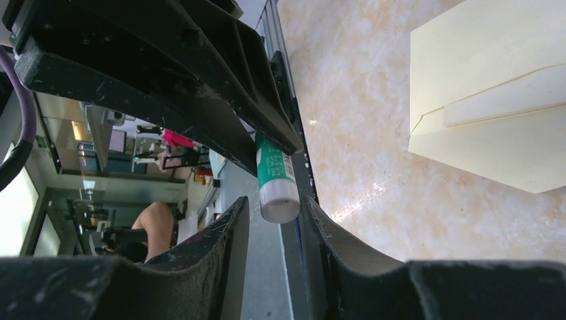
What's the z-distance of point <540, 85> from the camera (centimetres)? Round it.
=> Somewhere near 19 centimetres.
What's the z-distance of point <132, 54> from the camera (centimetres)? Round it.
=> Somewhere near 14 centimetres.
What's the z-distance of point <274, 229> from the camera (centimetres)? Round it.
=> Somewhere near 55 centimetres.
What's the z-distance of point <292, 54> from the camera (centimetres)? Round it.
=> Somewhere near 57 centimetres.
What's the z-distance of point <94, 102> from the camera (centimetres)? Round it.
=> Somewhere near 13 centimetres.
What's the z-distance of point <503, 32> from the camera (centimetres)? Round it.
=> Somewhere near 22 centimetres.
